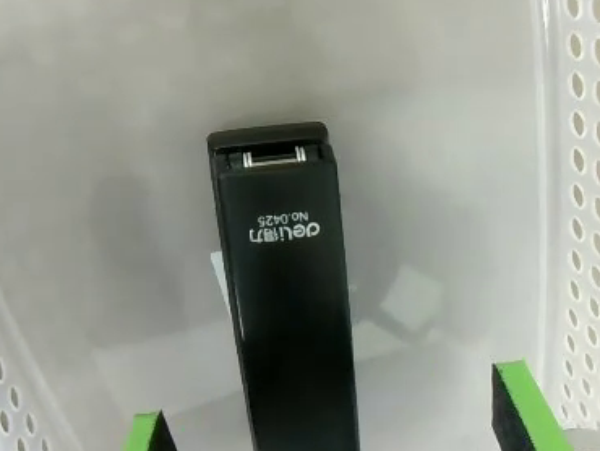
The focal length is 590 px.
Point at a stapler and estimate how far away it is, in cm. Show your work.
Position in the image: (287, 320)
Endpoints: (236, 343), (350, 328)
Size in the image = sqrt((350 - 236)^2 + (343 - 328)^2) = 115 px
Real size ≈ 2.8 cm
Depth = focal length * real size / size in the image = 590 * 2.8 / 115 = 14.4 cm
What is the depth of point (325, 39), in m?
0.153
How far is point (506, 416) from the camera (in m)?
0.127
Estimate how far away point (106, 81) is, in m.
0.147
